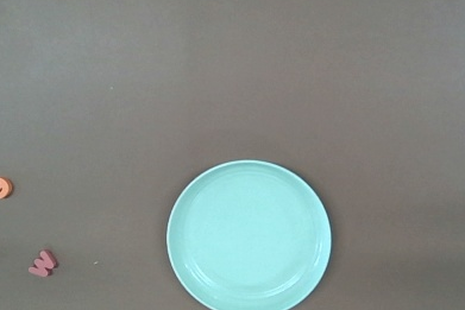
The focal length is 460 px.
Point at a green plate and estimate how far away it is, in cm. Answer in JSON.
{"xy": [249, 238], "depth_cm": 57.4}
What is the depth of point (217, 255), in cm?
57.9
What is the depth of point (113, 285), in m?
0.60
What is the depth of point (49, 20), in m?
0.55
